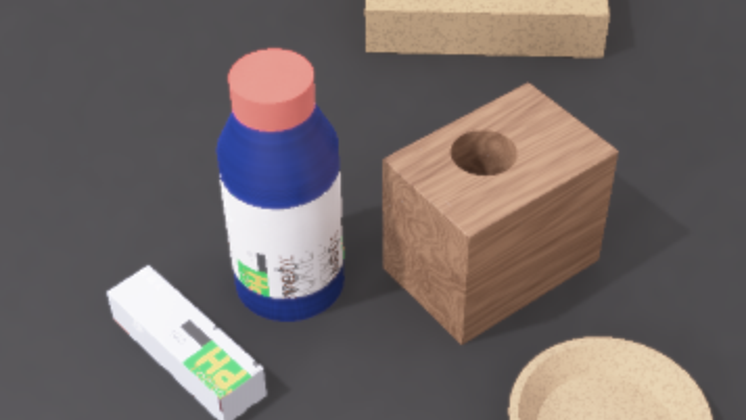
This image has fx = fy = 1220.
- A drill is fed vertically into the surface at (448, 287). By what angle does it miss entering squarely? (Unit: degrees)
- approximately 90°
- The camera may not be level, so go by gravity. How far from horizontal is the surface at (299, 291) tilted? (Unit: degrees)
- approximately 89°
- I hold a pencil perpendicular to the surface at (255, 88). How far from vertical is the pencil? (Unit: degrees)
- approximately 1°
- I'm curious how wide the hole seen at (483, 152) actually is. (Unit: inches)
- approximately 1.0 inches
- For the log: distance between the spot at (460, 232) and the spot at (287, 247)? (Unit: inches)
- approximately 2.7 inches
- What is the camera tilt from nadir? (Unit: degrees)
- approximately 44°
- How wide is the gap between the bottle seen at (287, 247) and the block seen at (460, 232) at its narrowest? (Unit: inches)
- approximately 0.7 inches
